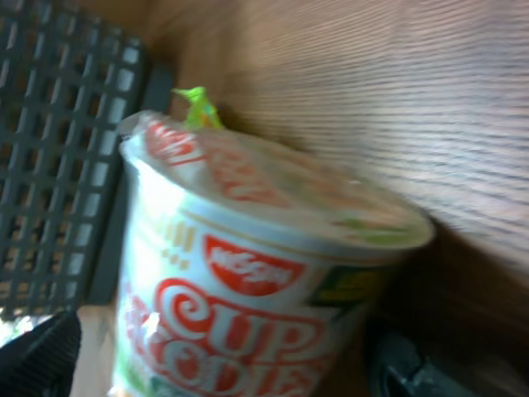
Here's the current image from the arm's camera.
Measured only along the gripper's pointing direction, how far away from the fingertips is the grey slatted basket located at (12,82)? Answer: 0.270 m along the approach axis.
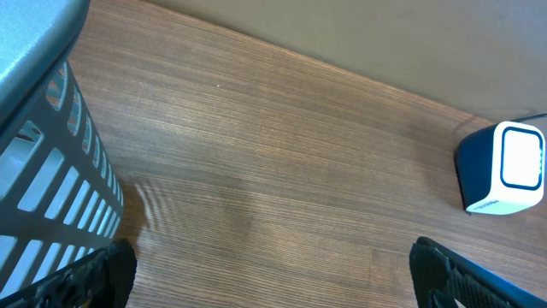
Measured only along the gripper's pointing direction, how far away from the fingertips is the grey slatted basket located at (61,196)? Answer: 0.048 m along the approach axis.
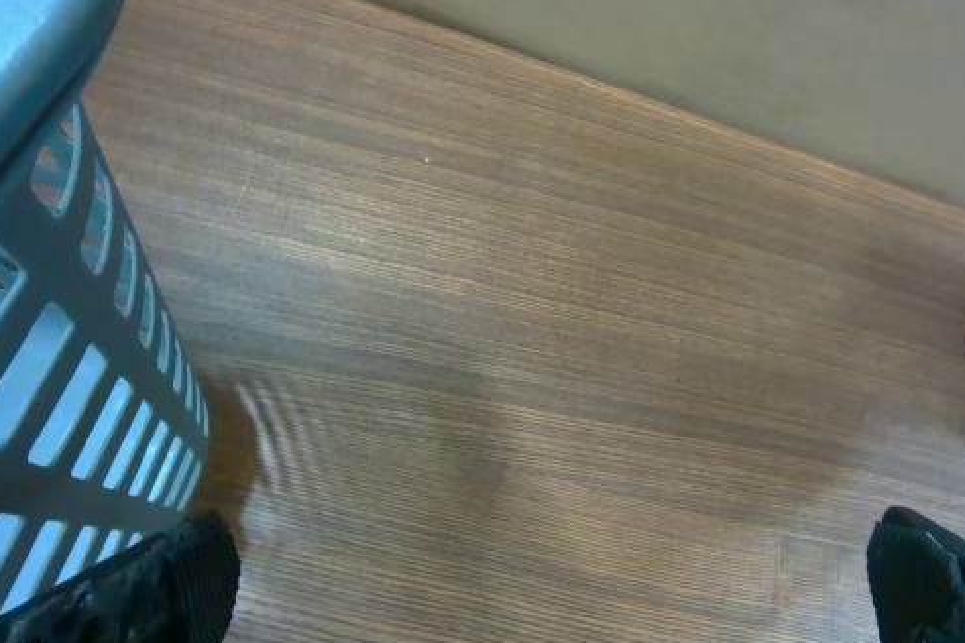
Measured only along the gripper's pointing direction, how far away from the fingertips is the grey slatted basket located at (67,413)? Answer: 0.047 m along the approach axis.
